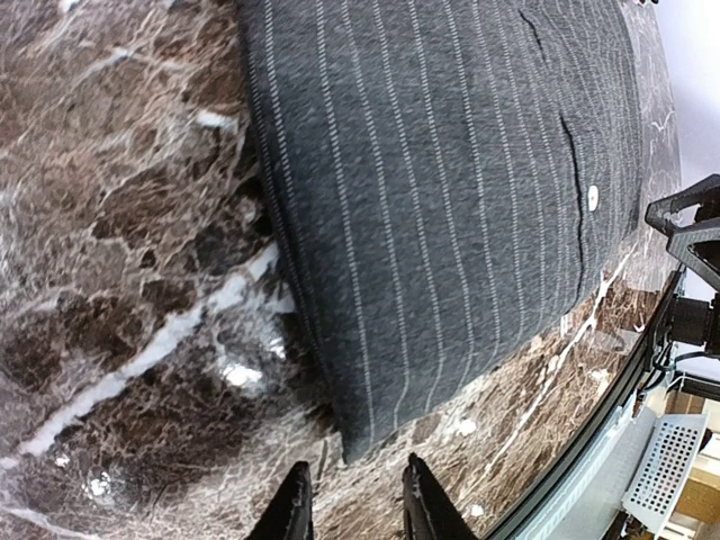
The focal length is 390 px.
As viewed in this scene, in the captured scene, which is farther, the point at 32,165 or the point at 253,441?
the point at 253,441

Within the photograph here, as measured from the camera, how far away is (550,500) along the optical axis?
0.256 metres

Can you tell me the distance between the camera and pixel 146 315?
0.088 m

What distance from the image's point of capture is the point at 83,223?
0.251ft

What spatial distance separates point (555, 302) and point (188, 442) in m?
0.135

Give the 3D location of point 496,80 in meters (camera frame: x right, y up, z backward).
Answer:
(0.045, 0.059, -0.104)

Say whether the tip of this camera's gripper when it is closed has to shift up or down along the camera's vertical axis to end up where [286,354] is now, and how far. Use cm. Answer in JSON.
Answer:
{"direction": "up", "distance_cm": 2.9}

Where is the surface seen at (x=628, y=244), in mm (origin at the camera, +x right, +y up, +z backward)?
(241, 23, -274)

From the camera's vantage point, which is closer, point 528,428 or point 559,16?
point 559,16

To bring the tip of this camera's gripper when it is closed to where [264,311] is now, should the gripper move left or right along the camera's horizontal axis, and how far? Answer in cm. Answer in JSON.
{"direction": "left", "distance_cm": 2.6}

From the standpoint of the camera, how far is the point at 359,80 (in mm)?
86

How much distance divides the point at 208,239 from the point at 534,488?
11.10 inches

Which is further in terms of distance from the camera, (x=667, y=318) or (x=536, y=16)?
(x=667, y=318)

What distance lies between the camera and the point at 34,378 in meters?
0.072

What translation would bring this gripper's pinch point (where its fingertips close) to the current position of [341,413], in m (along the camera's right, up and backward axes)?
(-0.005, 0.012, -0.016)

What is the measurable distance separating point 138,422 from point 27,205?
0.207 ft

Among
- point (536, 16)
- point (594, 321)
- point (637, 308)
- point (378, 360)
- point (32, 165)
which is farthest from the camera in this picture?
point (637, 308)

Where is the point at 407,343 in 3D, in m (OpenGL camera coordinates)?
(0.016, -0.020, -0.104)

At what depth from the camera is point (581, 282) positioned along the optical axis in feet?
0.488

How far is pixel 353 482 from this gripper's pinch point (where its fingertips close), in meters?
0.049

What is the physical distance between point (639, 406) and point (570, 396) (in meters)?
0.290

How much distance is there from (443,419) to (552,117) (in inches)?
5.13

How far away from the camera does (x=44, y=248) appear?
2.82 inches

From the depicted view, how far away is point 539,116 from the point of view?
116 millimetres

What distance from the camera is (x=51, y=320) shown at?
2.91 inches

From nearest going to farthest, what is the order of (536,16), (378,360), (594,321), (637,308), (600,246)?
(378,360)
(536,16)
(600,246)
(594,321)
(637,308)

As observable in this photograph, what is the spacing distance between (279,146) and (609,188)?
0.529ft
